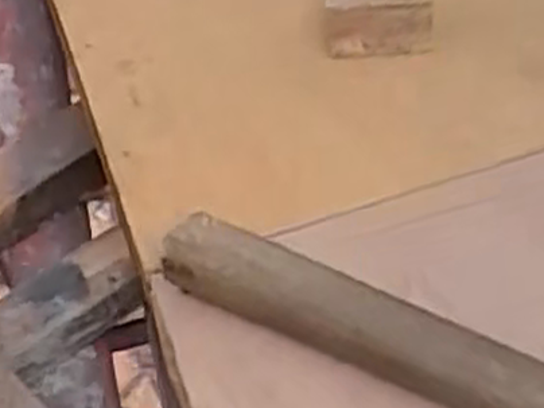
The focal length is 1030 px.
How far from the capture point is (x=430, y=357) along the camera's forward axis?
1.488 ft

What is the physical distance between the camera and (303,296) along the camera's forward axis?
1.611 feet

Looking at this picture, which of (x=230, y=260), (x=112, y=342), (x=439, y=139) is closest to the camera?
(x=230, y=260)

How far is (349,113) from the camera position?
63.2cm

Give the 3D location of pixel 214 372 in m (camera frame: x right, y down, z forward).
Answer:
(-0.028, 0.083, 0.500)

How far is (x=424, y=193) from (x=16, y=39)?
63.8 cm

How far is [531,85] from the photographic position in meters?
0.665

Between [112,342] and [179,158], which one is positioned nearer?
[179,158]

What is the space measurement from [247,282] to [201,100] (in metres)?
0.184

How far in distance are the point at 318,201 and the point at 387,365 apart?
13.9 centimetres

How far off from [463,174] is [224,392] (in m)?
0.198

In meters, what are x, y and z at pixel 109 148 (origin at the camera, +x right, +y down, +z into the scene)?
(-0.102, -0.034, 0.653)

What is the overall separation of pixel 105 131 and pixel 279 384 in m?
0.246

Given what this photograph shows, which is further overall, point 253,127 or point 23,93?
point 23,93

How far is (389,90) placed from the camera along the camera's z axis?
26.03 inches

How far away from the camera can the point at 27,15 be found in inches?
42.56

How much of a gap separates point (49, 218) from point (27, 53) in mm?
287

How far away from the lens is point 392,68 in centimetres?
68.1

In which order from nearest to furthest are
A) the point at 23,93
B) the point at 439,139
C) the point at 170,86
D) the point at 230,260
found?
the point at 230,260
the point at 439,139
the point at 170,86
the point at 23,93

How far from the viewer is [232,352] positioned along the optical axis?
51.2 centimetres

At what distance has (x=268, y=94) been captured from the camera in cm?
64.4

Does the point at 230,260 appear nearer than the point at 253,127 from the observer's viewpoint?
Yes

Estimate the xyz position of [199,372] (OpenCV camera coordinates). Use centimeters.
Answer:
(-3.6, 8.3, 50.1)
